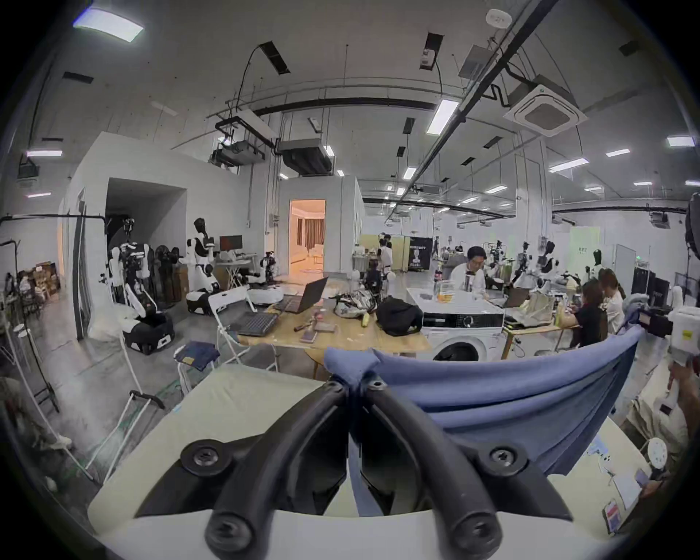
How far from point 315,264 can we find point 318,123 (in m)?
4.721

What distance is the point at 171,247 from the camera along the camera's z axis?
338.7 centimetres

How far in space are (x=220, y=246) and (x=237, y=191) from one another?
6.144 ft

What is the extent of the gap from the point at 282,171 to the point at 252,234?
88.61 inches

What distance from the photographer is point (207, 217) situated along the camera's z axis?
12.871 ft

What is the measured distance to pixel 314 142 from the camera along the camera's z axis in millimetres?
4025

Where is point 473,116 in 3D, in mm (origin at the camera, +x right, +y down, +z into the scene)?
(3486, -4670, 3987)

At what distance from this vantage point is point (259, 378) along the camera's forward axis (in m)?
0.861

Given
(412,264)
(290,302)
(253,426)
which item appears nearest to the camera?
(253,426)

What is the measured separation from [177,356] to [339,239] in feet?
17.135

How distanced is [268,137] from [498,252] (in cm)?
665.8

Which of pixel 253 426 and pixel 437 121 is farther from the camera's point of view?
pixel 437 121

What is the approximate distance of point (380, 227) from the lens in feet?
25.978

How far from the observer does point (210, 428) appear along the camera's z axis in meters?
0.501

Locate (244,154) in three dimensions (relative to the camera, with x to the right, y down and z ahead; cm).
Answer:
(-262.6, -314.4, 408.9)

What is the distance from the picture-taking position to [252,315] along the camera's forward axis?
1.137m

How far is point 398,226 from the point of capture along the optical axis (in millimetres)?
8021

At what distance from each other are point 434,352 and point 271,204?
18.709 feet

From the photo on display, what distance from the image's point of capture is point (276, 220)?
576.3 cm

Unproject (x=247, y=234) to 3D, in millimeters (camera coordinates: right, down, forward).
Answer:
(-2838, -1269, 5204)

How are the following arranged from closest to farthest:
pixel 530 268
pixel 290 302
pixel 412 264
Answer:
1. pixel 290 302
2. pixel 530 268
3. pixel 412 264

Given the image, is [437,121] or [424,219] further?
[424,219]

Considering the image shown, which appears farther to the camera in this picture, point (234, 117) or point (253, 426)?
point (234, 117)
